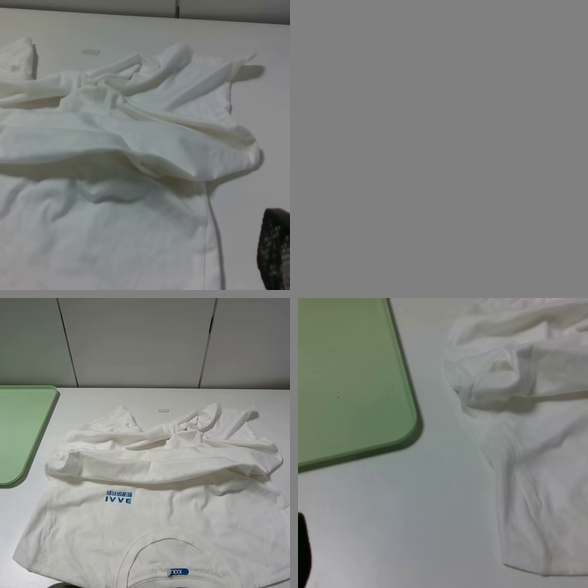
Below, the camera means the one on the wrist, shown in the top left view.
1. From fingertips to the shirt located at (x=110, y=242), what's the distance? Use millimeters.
roughly 275 mm
